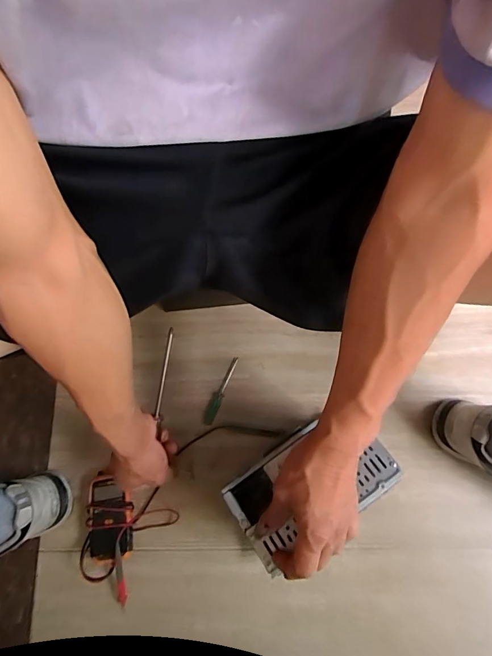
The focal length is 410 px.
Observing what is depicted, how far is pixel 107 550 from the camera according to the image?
562 mm

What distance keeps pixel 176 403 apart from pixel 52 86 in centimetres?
47.4

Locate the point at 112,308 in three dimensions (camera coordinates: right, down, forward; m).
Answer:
(-0.116, -0.017, 0.357)

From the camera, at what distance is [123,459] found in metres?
0.47

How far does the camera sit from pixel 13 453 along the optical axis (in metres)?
0.63

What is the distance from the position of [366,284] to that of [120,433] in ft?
0.96

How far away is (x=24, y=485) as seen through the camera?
0.55 metres

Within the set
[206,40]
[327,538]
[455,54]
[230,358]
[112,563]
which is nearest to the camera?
[455,54]

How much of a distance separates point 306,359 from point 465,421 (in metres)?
0.24

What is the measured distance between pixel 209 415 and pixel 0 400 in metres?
0.34

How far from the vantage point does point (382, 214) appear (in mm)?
294

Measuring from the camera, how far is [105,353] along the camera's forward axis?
0.37 metres

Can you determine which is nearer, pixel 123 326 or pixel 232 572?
pixel 123 326

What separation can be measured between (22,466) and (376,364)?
0.57 meters

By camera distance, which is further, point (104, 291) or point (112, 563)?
point (112, 563)

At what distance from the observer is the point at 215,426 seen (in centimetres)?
66.5

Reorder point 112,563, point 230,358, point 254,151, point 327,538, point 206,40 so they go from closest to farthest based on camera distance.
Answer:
point 206,40 → point 254,151 → point 327,538 → point 112,563 → point 230,358

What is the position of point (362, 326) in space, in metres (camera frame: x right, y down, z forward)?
(0.094, -0.002, 0.329)

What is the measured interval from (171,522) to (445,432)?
423 millimetres

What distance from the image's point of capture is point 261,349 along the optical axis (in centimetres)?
68.4

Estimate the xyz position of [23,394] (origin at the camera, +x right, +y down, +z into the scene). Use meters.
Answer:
(-0.368, 0.110, 0.678)

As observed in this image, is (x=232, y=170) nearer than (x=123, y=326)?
Yes

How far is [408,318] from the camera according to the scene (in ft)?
0.99
